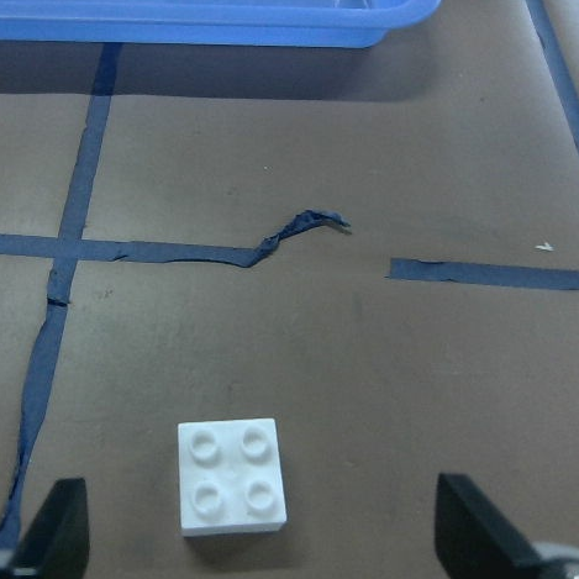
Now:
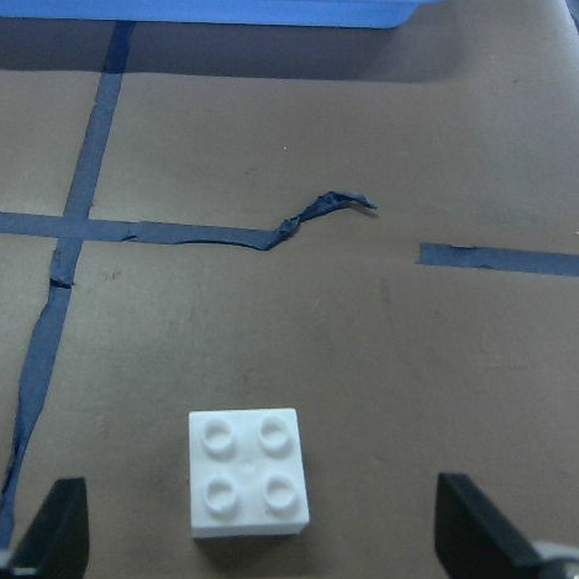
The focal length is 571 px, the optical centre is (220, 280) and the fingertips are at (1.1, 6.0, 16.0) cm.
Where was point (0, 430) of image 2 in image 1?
[6, 441]
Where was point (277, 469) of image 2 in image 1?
[257, 475]
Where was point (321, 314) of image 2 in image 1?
[299, 327]
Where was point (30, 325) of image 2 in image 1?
[30, 342]
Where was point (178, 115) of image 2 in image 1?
[164, 136]
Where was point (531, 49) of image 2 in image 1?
[498, 68]
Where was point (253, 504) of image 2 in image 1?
[236, 507]
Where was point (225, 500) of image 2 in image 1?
[211, 503]
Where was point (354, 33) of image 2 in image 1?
[331, 53]
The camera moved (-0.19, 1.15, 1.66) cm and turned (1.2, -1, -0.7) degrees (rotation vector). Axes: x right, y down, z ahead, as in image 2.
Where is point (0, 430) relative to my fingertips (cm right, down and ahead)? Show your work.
Match in image 1: (6, 441)
Lens distortion: small
Without the rotation = (6, 441) rotated by (-1.2, 1, 0.7) degrees = (14, 450)
Parallax in y = 450 - 430 = 20 px
Pixels from centre = 450 - 280 = 170 px
Depth = (focal length × move down - pixels from centre × move ahead) / parallax = (571 × 1.15 - 170 × 1.66) / 20 = (656.65 - 282.2) / 20 = 374.45 / 20 = 18.7 cm
Right of the camera = (x - centre x) × depth / focal length = (0 - 220) × 18.7 / 571 = -7.2 cm
Down from the camera = (y - centre y) × depth / focal length = (430 - 280) × 18.7 / 571 = 4.9 cm
Offset = (right, down, depth) - fingertips = (-7.2, 4.9, 18.7) - (1.1, 6.0, 16.0) = (-8.3, -1.1, 2.7) cm
Between the fingers? no
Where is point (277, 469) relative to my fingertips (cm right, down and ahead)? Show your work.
Match in image 1: (257, 475)
Lens distortion: small
Without the rotation = (257, 475) rotated by (-1.2, 1, 0.7) degrees = (265, 489)
Parallax in y = 489 - 469 = 20 px
Pixels from centre = 489 - 280 = 209 px
Depth = (focal length × move down - pixels from centre × move ahead) / parallax = (571 × 1.15 - 209 × 1.66) / 20 = (656.65 - 346.94) / 20 = 309.71 / 20 = 15.5 cm
Right of the camera = (x - centre x) × depth / focal length = (277 - 220) × 15.5 / 571 = 1.5 cm
Down from the camera = (y - centre y) × depth / focal length = (469 - 280) × 15.5 / 571 = 5.1 cm
Offset = (right, down, depth) - fingertips = (1.5, 5.1, 15.5) - (1.1, 6.0, 16.0) = (0.4, -0.9, -0.5) cm
Between the fingers? yes
